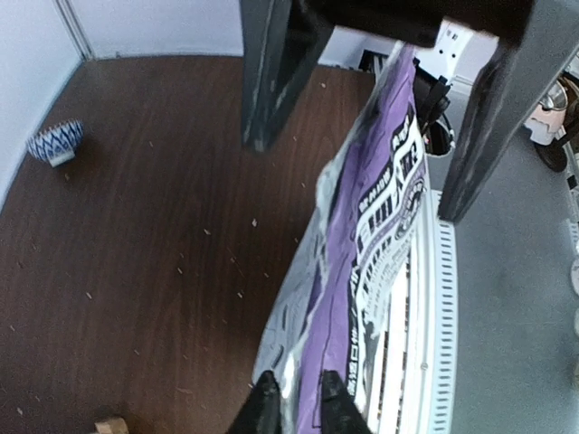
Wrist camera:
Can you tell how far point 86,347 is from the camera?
34.1cm
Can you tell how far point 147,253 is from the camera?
40.0cm
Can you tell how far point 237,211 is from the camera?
43.4cm
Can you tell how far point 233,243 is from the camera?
41.6cm
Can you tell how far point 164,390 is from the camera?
33.5cm
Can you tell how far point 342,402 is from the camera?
7.1cm
